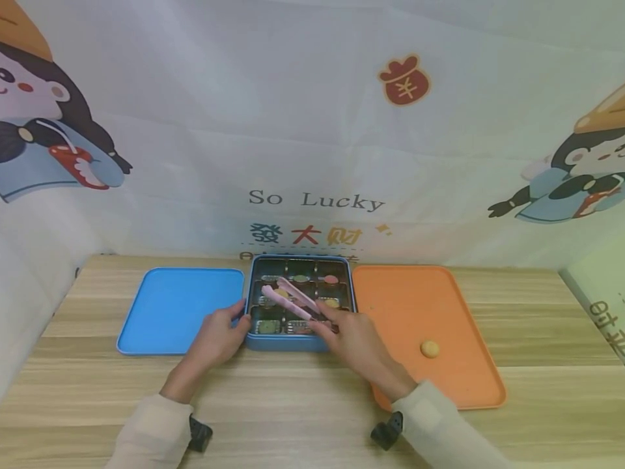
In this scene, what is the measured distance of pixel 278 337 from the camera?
1.731ft

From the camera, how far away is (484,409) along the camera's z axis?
19.85 inches

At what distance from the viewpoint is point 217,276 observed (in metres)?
0.644

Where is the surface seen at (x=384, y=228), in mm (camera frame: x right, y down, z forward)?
(130, -12, 600)

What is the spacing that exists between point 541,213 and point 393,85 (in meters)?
0.401

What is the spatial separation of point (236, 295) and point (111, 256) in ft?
0.920

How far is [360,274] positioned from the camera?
0.701 metres

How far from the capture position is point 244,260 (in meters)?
0.687

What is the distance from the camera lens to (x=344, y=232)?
612 millimetres

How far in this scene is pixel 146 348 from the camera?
532 millimetres

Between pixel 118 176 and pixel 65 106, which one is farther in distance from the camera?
pixel 118 176

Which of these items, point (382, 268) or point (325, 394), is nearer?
point (325, 394)

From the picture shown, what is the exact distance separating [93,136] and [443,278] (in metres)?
0.659

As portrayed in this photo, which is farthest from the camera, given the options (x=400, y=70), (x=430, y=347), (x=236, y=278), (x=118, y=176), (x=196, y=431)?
(x=236, y=278)

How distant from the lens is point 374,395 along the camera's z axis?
20.13 inches

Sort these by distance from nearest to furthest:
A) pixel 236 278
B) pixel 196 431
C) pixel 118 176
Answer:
pixel 196 431 < pixel 118 176 < pixel 236 278

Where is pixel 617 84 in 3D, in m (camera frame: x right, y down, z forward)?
(0.361, -0.198, 0.389)

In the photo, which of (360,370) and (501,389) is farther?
(501,389)

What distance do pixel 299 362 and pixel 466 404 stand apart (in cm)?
26.7

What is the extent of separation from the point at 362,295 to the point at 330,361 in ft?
0.538

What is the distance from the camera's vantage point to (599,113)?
1.368 ft

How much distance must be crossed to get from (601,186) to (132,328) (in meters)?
0.812

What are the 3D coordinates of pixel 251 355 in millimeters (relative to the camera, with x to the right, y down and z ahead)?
(-98, 217, 546)
